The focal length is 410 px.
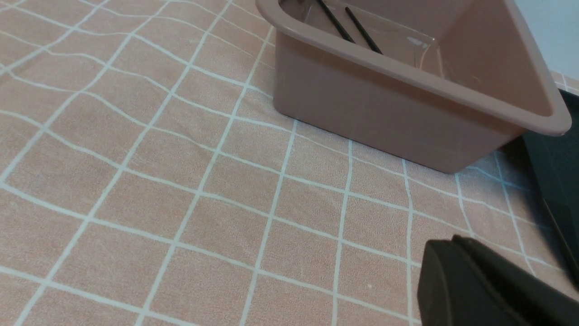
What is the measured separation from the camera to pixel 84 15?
0.339 m

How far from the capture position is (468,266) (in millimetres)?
100

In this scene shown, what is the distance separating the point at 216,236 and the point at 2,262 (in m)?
0.106

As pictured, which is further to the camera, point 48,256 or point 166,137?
point 166,137

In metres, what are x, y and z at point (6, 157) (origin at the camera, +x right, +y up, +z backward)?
(-0.161, 0.006, -0.231)

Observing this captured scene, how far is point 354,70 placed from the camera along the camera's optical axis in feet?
0.876

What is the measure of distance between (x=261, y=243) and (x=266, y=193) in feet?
0.132

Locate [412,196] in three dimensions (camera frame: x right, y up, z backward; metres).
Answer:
(0.097, -0.023, -0.327)

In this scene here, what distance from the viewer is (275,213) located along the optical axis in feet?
0.890

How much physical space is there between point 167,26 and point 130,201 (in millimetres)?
196

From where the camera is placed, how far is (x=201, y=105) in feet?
1.031

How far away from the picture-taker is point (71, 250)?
21.0cm

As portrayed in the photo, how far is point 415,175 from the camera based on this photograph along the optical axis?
34.3cm

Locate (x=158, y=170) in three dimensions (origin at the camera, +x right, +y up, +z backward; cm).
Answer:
(-8.5, -0.2, -26.2)

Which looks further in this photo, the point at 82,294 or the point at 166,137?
the point at 166,137

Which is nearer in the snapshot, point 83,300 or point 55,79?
point 83,300

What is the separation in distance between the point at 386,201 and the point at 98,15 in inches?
11.14

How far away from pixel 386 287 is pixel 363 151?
0.118m

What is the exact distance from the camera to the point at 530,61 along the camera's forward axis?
1.132 feet

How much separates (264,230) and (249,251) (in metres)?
0.019

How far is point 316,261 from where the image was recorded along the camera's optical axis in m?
0.258
